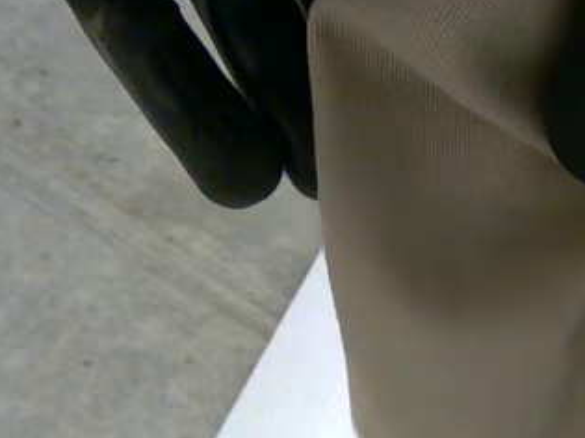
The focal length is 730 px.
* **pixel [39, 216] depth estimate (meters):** 0.46
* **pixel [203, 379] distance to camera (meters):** 0.47
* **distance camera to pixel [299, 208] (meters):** 0.53
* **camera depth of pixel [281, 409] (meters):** 0.38
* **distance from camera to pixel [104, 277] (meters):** 0.47
